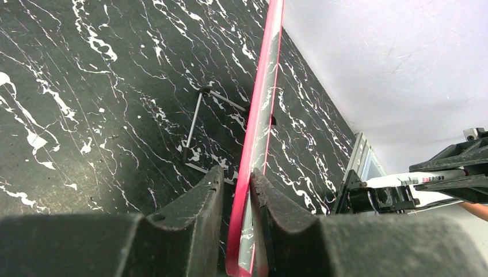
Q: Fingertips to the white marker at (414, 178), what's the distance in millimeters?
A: 163
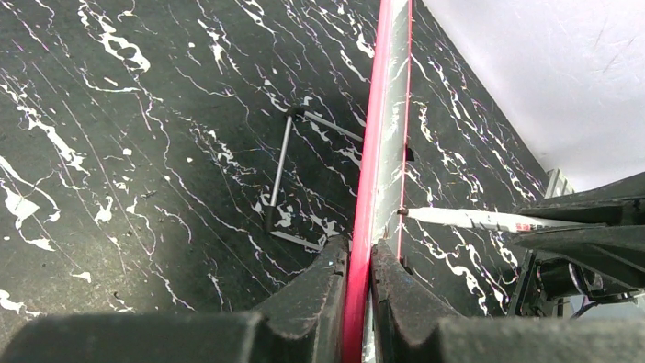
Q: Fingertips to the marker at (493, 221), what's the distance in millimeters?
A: 100
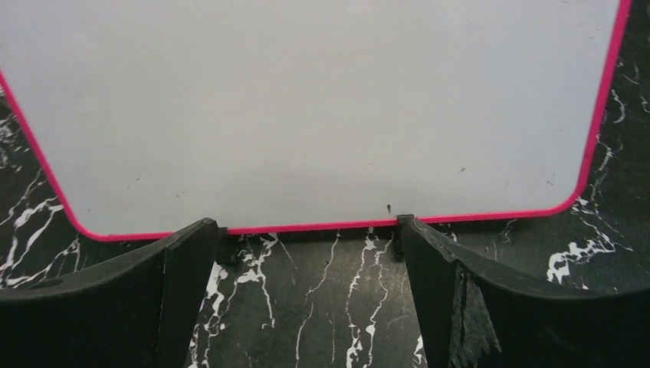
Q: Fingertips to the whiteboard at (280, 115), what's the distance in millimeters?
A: 111
